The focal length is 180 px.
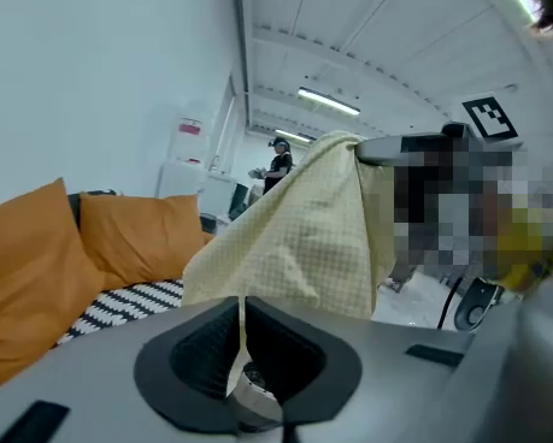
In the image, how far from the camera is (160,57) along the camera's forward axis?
63.0 cm

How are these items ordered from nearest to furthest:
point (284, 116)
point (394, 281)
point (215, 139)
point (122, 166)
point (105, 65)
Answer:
point (105, 65)
point (122, 166)
point (394, 281)
point (215, 139)
point (284, 116)

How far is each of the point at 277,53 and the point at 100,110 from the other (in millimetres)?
2916

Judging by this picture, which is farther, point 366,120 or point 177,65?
point 366,120

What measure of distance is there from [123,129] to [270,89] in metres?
3.855

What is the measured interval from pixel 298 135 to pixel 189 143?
4.688 meters

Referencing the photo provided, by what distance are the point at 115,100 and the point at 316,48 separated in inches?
100.77

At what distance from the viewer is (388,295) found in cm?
219.5

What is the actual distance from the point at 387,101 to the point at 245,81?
271.1cm

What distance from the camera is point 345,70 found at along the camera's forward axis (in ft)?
6.674

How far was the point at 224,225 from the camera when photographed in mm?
1287

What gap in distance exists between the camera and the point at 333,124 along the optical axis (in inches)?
174.36

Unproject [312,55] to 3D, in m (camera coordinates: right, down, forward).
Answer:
(0.576, -2.142, 1.888)

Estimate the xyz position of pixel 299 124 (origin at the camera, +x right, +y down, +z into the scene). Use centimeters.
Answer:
(75.4, -283.7, 501.5)

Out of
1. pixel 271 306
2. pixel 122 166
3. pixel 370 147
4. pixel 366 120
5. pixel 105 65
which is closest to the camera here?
pixel 271 306

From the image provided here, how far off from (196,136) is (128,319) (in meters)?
1.162

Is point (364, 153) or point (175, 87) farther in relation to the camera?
point (175, 87)

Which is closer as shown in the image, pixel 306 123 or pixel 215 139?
pixel 215 139

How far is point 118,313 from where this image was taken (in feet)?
1.257

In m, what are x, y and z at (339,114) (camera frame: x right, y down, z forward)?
(1.549, -2.447, 3.876)

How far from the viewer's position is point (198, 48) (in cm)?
95.9

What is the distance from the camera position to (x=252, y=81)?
2982mm

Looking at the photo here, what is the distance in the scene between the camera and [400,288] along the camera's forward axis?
237.9cm
